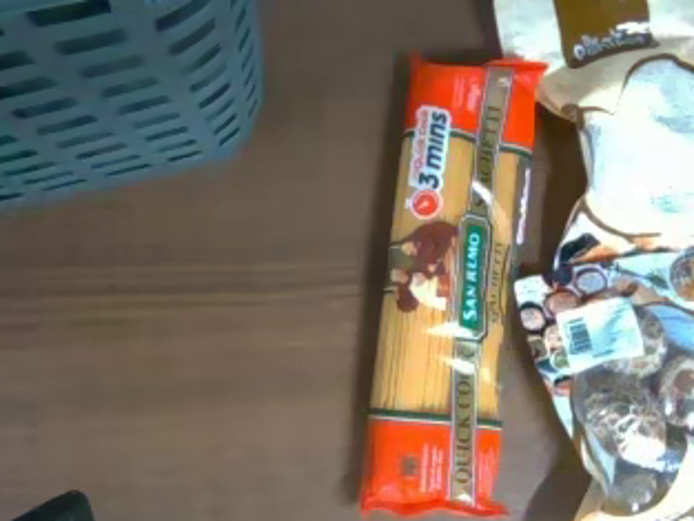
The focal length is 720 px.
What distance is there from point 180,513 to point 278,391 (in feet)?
0.303

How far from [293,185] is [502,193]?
14.0cm

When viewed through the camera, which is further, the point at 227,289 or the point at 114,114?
the point at 227,289

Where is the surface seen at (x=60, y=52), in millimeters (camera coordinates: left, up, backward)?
(107, 79, -293)

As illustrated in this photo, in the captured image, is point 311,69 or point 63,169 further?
point 311,69

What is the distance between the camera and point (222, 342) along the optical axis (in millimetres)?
477

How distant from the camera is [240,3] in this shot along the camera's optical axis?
0.324 meters

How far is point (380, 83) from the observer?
51.0 cm

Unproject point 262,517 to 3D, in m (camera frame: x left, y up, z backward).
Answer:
(0.050, -0.159, -0.454)

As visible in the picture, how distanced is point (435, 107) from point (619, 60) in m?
0.139

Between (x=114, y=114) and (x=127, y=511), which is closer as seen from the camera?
(x=114, y=114)

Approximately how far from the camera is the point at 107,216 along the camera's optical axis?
496mm

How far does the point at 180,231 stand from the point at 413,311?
0.540ft

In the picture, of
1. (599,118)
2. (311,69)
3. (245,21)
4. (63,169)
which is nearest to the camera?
(245,21)

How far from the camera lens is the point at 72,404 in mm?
472

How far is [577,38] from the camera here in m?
0.491

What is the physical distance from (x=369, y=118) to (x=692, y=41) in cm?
24.1

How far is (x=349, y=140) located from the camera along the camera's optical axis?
50.2cm

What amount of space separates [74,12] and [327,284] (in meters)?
0.248

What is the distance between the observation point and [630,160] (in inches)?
18.26

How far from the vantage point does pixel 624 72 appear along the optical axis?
475mm

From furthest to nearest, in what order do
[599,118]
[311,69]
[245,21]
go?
[311,69] → [599,118] → [245,21]

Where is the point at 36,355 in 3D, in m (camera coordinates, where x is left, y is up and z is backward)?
(0.190, -0.059, -0.479)
